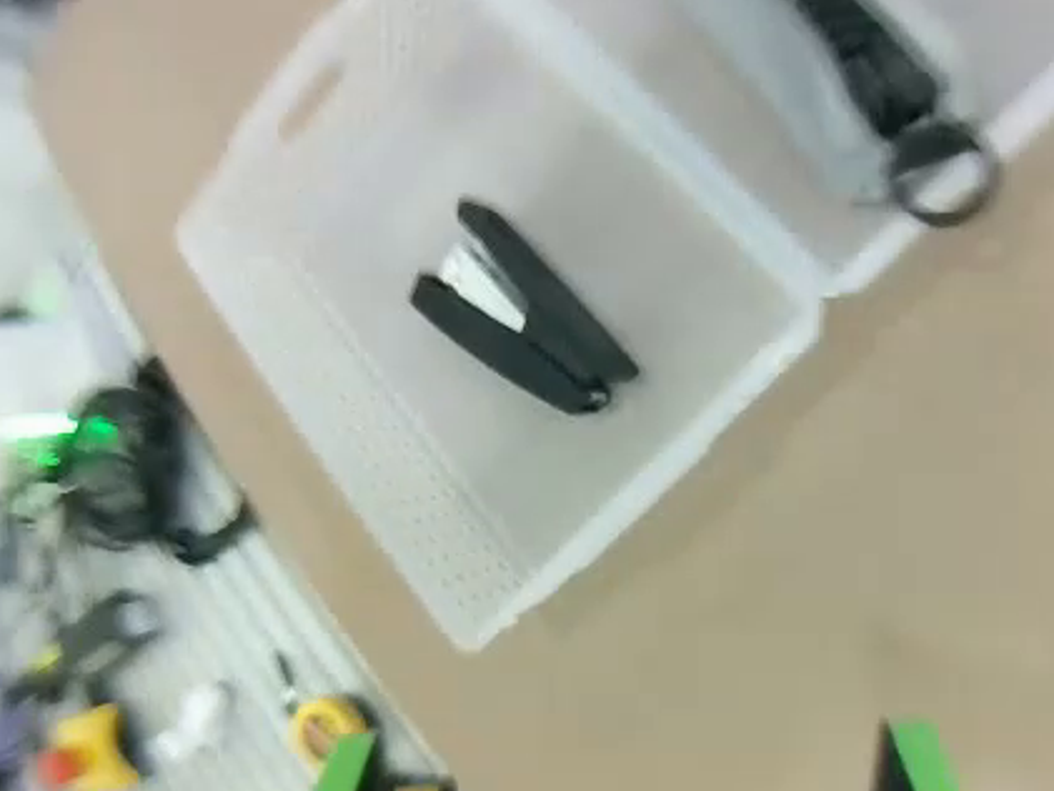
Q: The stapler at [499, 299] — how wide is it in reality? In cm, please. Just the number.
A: 5.5
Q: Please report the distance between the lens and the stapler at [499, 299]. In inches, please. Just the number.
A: 18.0
